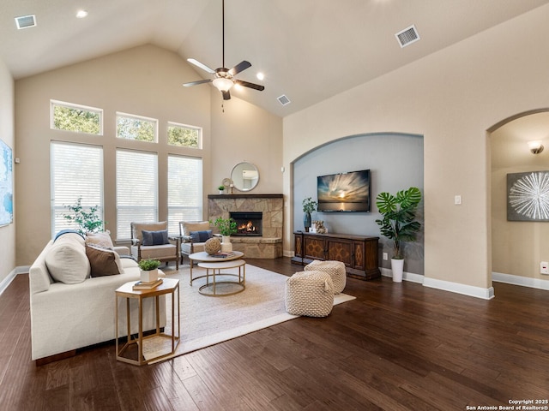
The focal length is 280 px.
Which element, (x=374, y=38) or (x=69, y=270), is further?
(x=374, y=38)

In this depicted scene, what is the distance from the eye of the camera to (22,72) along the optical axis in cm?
499

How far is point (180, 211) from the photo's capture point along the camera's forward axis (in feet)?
23.0

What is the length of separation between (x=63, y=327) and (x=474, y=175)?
5062mm

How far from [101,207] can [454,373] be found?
6.51 metres

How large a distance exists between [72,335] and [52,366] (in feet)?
0.76

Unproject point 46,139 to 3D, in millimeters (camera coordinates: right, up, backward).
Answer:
(-4455, 1300, -5434)

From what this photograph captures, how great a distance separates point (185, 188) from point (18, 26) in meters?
4.10

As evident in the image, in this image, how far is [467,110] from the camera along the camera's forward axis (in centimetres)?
399

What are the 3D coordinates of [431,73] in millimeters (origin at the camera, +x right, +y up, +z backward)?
(2462, 2073, -4344)

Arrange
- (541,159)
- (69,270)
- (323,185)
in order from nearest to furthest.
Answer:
(69,270), (541,159), (323,185)

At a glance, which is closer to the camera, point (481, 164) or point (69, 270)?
point (69, 270)

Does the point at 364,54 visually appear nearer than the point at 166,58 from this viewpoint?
Yes

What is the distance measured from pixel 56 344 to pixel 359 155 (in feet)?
17.5

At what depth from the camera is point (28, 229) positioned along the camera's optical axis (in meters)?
5.30

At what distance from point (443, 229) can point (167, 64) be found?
7001 mm

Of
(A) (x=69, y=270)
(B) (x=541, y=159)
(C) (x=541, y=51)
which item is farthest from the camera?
(B) (x=541, y=159)

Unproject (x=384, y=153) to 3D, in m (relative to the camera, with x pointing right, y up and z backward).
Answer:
(2.08, 0.98, -5.24)

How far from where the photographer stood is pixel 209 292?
403 centimetres

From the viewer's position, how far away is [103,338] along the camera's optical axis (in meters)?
2.46

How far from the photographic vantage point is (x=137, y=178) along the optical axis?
21.1 ft

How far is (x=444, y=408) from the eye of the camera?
1.72m

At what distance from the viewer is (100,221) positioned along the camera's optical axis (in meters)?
5.82
